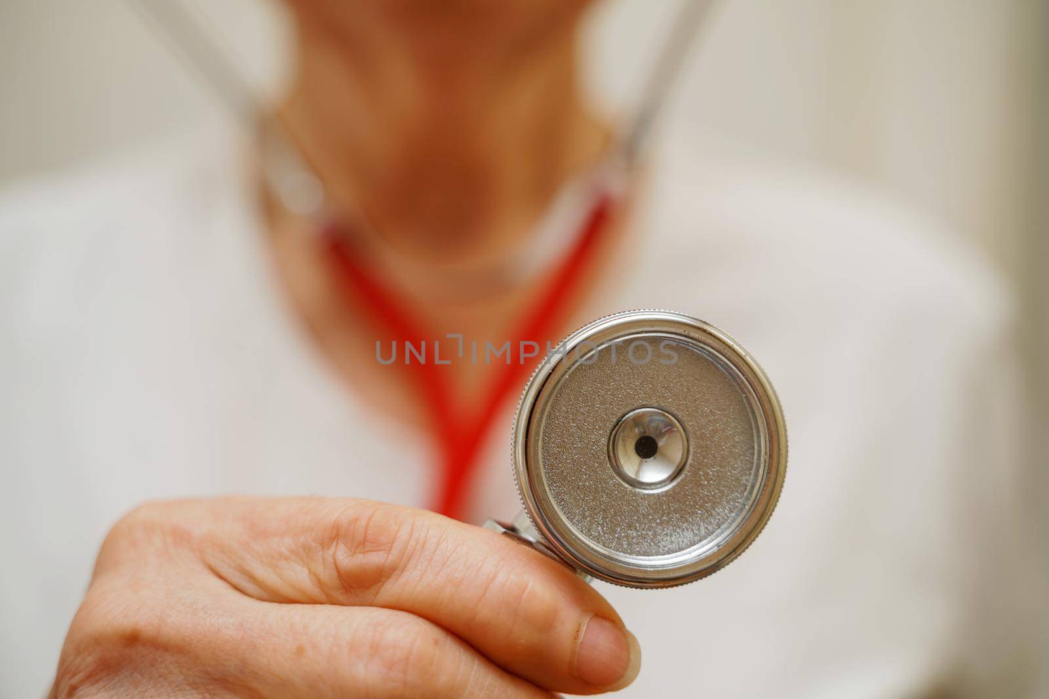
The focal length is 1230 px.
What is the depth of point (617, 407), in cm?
20.2
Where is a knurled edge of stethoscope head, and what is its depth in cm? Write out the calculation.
Location: (779, 457)
Edges: (512, 424), (785, 482)
Span in pixels = √((785 − 512)² + (482 − 424)²) = 279 px
Physical span ≈ 4.6 cm
Depth = focal length × physical span ÷ span in pixels = 1230 × 4.6 ÷ 279 = 20.3 cm
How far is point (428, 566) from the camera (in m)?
0.207
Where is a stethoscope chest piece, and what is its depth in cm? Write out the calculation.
Location: (646, 450)
Edges: (548, 552), (745, 351)
Span in pixels = √((745 − 548)² + (552 − 351)²) = 281 px
Physical span ≈ 4.6 cm
Depth = focal length × physical span ÷ span in pixels = 1230 × 4.6 ÷ 281 = 20.1 cm
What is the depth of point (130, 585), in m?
0.222
